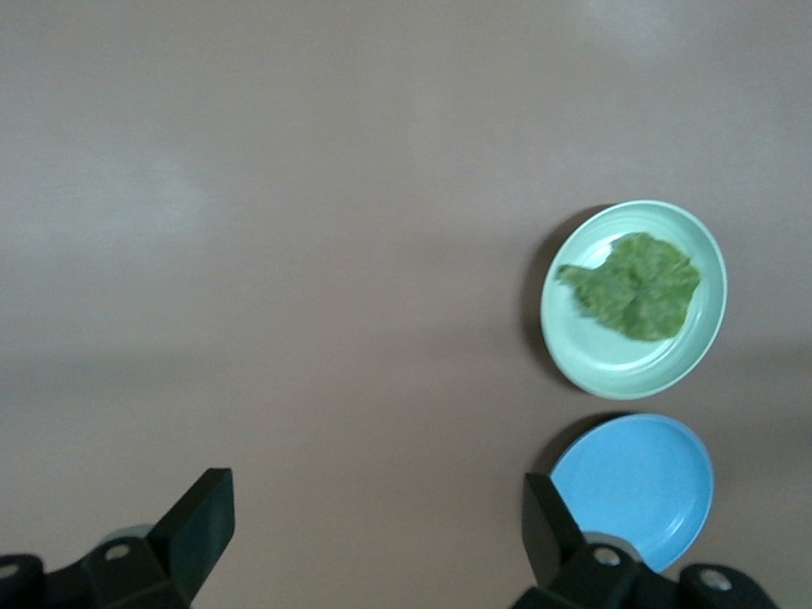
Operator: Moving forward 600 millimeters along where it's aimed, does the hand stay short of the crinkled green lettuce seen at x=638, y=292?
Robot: no
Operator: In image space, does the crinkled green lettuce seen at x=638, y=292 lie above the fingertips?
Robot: yes
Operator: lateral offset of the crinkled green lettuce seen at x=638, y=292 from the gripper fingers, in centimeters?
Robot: 23.9 centimeters to the right
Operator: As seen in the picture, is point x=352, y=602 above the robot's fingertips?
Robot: no
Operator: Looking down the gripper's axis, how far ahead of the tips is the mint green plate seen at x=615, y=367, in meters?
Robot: around 0.337 meters
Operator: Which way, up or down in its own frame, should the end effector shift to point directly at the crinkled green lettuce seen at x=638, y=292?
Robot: up
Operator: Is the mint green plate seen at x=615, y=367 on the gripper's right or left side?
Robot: right
